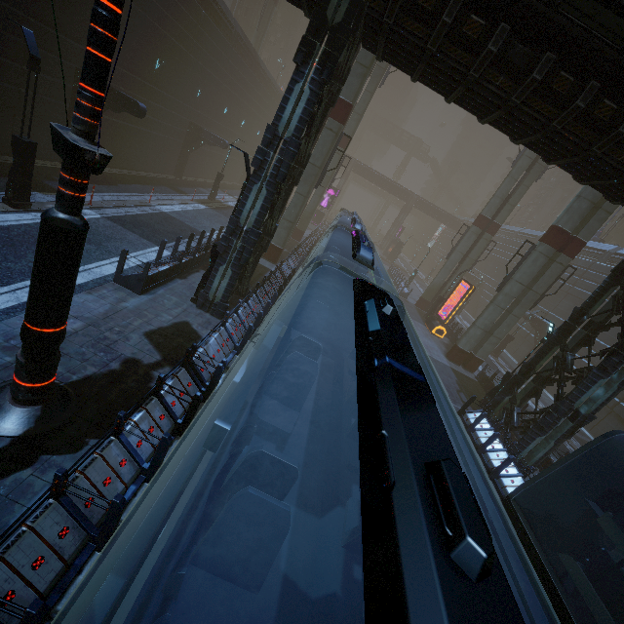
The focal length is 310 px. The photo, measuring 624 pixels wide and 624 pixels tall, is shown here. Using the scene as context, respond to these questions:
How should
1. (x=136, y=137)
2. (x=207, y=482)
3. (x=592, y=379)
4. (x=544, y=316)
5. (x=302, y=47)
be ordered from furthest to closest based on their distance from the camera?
(x=544, y=316)
(x=136, y=137)
(x=592, y=379)
(x=302, y=47)
(x=207, y=482)

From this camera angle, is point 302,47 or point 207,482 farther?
point 302,47

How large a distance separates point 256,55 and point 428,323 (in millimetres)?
33772

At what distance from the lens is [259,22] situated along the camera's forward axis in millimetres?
38719

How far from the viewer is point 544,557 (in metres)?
5.95

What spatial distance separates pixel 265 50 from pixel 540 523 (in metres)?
80.4

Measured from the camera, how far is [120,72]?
18344 millimetres

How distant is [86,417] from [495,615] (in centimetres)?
742

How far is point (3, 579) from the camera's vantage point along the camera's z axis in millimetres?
3607

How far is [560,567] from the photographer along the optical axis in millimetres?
7055

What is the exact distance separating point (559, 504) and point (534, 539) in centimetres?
124

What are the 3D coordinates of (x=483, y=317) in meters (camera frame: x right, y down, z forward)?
(11.14, 0.35, 20.31)

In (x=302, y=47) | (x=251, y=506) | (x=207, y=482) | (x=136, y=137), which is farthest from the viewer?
(x=136, y=137)

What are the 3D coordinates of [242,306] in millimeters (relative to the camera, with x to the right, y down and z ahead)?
(-2667, -205, 11938)

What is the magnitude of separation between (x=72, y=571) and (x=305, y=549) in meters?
3.62

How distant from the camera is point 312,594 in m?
2.77

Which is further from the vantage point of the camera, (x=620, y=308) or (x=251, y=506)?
(x=620, y=308)

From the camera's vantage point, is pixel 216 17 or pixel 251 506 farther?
pixel 216 17

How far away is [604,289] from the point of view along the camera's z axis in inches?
485

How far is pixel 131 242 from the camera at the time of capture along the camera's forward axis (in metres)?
13.6

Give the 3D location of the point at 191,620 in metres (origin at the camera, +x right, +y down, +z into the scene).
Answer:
(-0.73, 1.87, 1.89)

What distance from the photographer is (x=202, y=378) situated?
805 cm

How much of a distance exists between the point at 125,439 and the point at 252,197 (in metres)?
7.63
